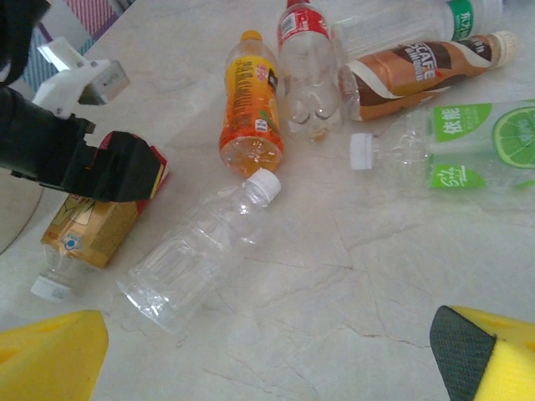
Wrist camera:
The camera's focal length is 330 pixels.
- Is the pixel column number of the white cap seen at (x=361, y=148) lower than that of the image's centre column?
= no
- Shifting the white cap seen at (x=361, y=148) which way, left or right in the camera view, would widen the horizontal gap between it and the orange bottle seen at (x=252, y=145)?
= right
